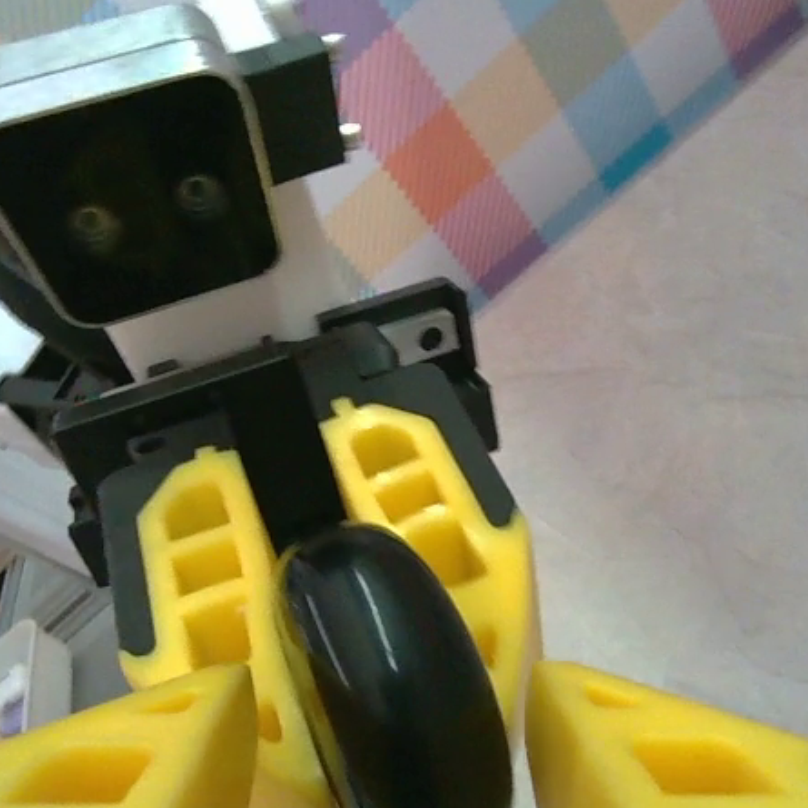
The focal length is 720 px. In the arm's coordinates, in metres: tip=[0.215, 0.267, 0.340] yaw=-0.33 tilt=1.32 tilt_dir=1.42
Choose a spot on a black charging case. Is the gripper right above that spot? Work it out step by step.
Black charging case: at (405, 774)
Where the gripper would land: (389, 700)
Gap right in the image ≈ 0.006 m
Gap up in the image ≈ -0.013 m
Image right, in the arm's axes = (cos(yaw), sin(yaw)) = (cos(-0.33), sin(-0.33)) = (0.946, -0.324)
Image up, in the arm's axes = (-sin(yaw), cos(yaw)) = (0.324, 0.946)
Move = gap right × image right + gap up × image up = 0.006 × (0.946, -0.324) + (-0.013) × (0.324, 0.946) = (0.001, -0.014) m
Goal = tip + move = (0.215, 0.267) + (0.001, -0.014) = (0.216, 0.253) m
Distance to move = √(0.001² + (-0.014)²) = 0.014 m
Lined up (within 0.02 m)? 0.014 < 0.02, so yes
